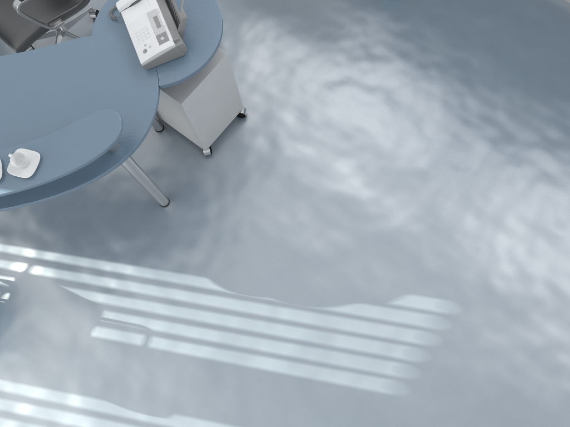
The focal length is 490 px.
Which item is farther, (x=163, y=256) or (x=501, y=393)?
(x=163, y=256)

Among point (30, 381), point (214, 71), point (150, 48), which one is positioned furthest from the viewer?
point (30, 381)

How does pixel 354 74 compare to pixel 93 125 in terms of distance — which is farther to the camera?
pixel 354 74

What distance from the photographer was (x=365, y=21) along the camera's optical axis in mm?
3149

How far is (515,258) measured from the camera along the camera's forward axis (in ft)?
8.66

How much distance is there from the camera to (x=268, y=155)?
291 centimetres

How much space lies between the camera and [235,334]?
8.58ft

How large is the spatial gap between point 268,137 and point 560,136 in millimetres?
1687

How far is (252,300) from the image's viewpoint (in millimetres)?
2662

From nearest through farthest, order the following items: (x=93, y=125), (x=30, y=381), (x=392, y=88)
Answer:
(x=93, y=125) < (x=30, y=381) < (x=392, y=88)

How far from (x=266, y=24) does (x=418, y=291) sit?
6.30 feet

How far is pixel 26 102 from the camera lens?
224 cm

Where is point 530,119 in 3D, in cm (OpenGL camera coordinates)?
(143, 55, -287)

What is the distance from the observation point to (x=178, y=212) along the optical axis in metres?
2.84

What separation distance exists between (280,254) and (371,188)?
640mm

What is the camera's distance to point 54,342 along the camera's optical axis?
8.74 feet

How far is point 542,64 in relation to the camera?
2.98 meters

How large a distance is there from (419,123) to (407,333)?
1.22 metres

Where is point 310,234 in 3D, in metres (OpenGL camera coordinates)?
(0.14, -0.12, -2.75)

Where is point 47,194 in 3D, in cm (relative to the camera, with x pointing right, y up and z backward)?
(-101, 8, -209)

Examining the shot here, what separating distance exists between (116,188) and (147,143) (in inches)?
12.9

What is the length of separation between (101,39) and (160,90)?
1.14 ft
